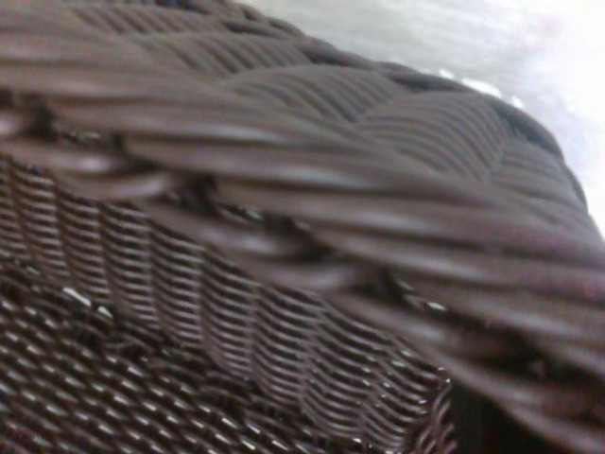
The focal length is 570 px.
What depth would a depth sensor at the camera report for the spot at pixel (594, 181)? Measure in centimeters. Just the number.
16.9
